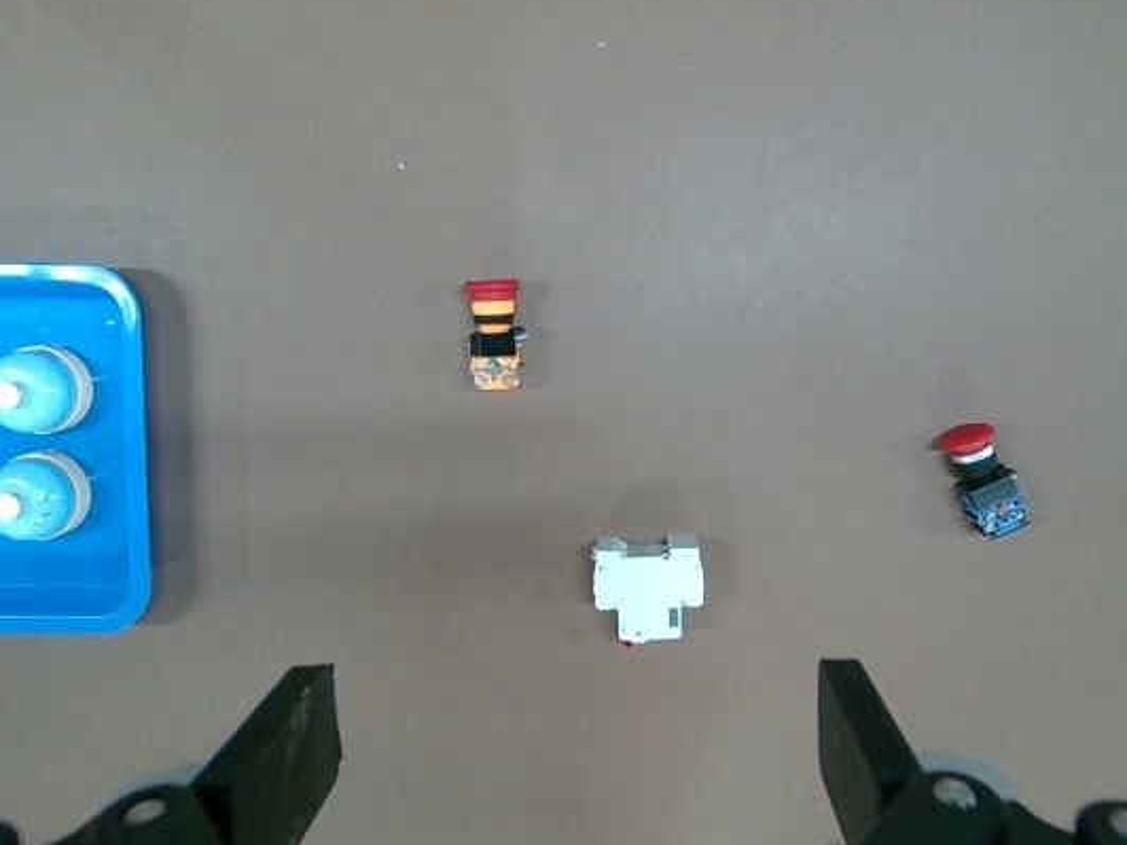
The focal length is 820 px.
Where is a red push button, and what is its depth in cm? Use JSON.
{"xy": [977, 479], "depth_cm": 58.5}
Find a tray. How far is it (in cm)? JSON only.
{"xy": [75, 602], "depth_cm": 60.2}
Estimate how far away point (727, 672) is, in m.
0.623
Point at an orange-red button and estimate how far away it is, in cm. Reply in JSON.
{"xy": [494, 333], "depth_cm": 57.1}
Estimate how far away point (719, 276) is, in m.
0.595
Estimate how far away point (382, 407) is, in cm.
60.3
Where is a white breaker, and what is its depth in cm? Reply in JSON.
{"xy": [649, 589], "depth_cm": 57.9}
